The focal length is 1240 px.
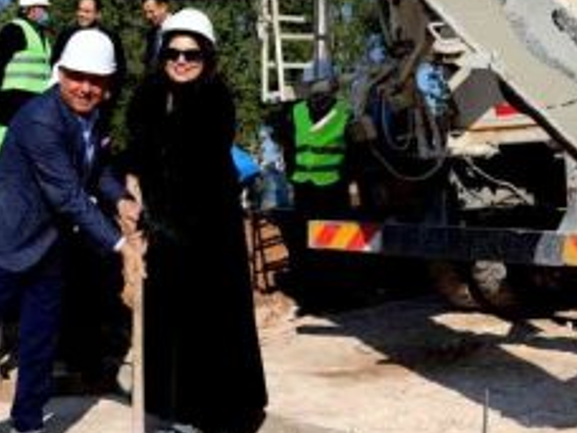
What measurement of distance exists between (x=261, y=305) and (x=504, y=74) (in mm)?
4412

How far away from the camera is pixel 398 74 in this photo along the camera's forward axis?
6.12 metres

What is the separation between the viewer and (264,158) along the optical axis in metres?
10.9

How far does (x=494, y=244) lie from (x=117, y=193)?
208 cm

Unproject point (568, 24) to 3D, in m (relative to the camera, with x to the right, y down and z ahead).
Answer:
(1.10, -0.76, 4.95)

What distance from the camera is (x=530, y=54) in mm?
4988

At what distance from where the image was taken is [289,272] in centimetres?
912

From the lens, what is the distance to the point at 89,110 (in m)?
4.96

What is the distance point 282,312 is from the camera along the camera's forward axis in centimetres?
891

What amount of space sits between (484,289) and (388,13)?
2.30 meters

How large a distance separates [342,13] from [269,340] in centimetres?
1097

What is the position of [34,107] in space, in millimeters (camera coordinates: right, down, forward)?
(-1009, -431, 4860)

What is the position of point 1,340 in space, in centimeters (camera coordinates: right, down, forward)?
(-157, 68, 676)

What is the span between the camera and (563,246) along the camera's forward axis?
5861 mm

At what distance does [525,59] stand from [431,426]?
177 cm

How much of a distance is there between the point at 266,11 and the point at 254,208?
1.73 meters

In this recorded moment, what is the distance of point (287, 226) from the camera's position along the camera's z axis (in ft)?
29.5

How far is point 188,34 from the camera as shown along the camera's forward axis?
15.9 ft
